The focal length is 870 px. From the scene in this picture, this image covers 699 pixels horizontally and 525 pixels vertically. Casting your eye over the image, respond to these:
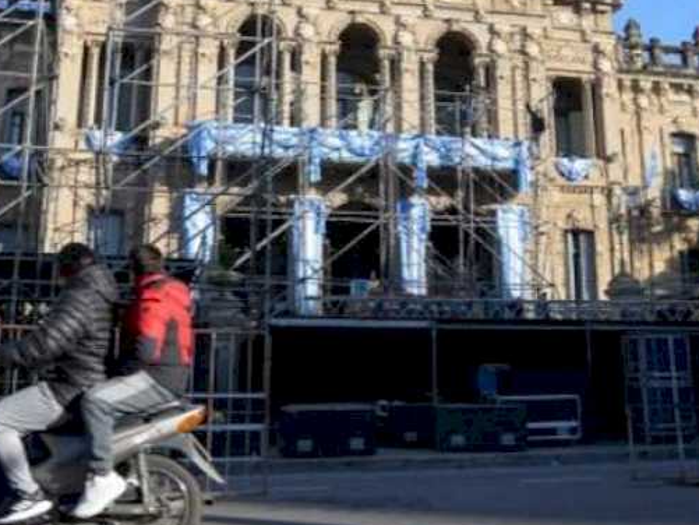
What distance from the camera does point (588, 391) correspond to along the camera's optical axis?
59.1ft

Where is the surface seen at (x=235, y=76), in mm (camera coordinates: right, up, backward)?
(-3276, 5331, -24645)

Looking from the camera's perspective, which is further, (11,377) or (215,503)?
(11,377)

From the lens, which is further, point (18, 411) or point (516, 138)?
point (516, 138)

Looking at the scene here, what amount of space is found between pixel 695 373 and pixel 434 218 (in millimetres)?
10239

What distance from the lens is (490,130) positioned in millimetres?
24780

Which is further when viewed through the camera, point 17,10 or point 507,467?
point 17,10

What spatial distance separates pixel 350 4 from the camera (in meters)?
25.0

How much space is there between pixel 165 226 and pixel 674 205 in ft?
54.2

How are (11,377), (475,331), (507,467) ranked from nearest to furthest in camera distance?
(11,377) → (507,467) → (475,331)

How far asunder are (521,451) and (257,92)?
8.48 meters

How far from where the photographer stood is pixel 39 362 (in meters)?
4.98

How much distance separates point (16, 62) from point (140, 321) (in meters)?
23.4

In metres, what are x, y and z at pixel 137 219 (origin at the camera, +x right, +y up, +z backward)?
(-5.74, 1.16, -23.43)

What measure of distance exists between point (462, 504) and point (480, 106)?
58.8 ft

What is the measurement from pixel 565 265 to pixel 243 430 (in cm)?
1636

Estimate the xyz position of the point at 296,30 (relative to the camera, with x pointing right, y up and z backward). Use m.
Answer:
(-1.50, 6.56, -24.30)

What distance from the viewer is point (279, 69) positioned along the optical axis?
2391 centimetres

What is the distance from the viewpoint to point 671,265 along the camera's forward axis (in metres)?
28.0

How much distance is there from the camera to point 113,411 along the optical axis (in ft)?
16.7

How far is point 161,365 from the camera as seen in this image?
5.39 metres

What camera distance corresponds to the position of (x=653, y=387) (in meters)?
13.4

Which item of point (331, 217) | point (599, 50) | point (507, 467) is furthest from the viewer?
point (599, 50)
